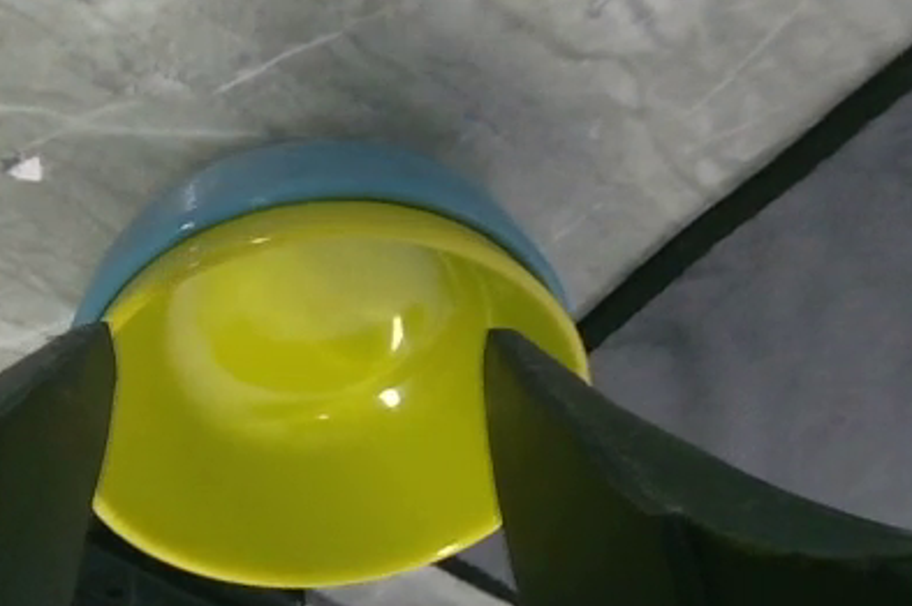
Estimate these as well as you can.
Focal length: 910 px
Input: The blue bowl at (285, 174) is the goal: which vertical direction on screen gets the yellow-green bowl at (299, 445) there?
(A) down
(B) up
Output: B
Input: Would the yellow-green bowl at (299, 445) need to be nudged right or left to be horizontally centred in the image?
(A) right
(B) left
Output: A
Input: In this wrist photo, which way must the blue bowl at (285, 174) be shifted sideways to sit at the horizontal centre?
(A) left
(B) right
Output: B
